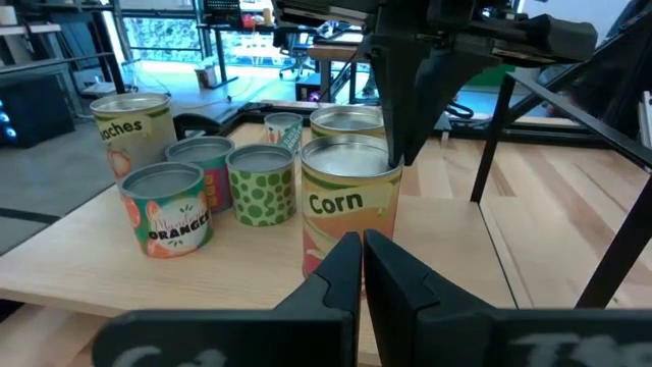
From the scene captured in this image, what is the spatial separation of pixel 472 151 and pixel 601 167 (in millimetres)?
205

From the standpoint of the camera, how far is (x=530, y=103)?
23.07 inches

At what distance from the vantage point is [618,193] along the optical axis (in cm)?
46.9

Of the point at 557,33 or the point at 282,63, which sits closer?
the point at 557,33

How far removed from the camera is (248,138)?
616 millimetres

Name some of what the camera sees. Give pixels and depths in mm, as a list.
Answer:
- Corn can (349,199): 195 mm

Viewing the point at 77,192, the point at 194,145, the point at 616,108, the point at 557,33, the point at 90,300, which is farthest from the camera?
the point at 77,192

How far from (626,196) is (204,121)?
26.20 inches

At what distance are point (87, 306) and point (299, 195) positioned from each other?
0.669 feet

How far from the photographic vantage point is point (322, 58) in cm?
185.0

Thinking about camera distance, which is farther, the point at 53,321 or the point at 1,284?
the point at 53,321

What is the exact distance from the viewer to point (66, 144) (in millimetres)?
2634

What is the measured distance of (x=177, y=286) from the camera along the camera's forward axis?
0.797 feet

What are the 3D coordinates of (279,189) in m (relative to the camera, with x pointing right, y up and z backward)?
(-0.045, -0.001, -0.297)

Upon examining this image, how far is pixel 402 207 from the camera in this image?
1.127 ft

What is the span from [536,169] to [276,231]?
1.490ft

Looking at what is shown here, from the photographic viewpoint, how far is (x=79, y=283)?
9.61 inches

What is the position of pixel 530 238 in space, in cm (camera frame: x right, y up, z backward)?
(23.1, -5.8, -37.7)
